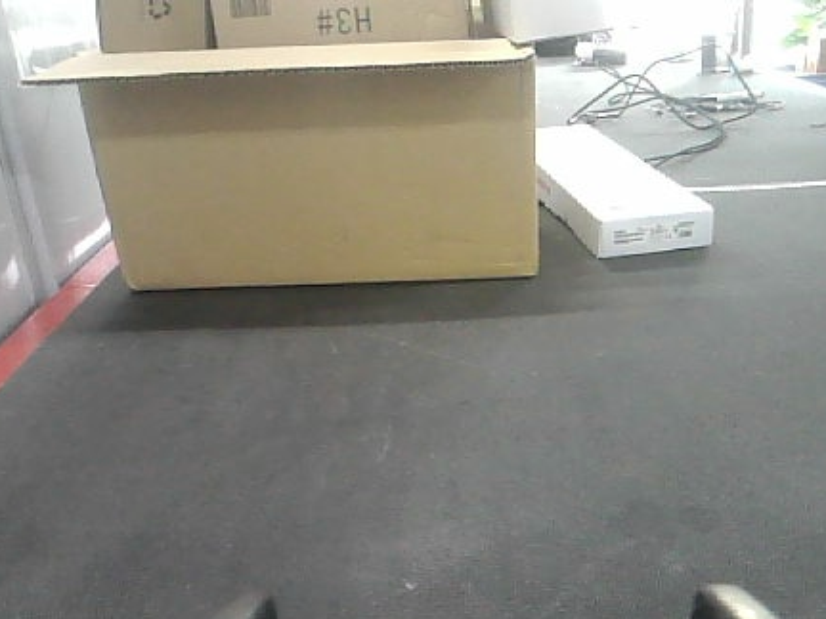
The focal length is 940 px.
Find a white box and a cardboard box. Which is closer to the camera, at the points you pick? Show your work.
White box: pixel (622, 209), depth ≈ 110.8 cm
Cardboard box: pixel (257, 167), depth ≈ 97.3 cm
Depths: 97.3 < 110.8
Closer to the camera: cardboard box
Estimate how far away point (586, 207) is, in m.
1.126
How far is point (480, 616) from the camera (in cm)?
52.2
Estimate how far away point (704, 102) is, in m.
2.001
